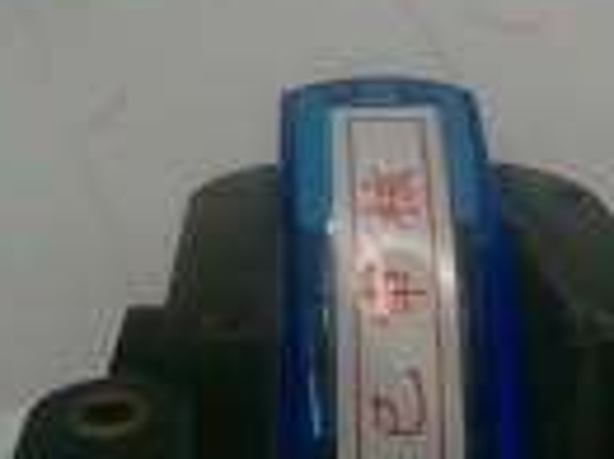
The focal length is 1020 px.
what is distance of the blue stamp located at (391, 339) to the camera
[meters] Roughly 0.083 m.
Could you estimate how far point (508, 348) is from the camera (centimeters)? Roughly 8.6 cm.
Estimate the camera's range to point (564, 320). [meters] Roughly 0.078 m.
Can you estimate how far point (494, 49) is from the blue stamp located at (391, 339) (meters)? Roughly 0.186 m.
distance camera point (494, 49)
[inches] Roughly 10.1 in.
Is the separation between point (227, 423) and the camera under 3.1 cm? No.
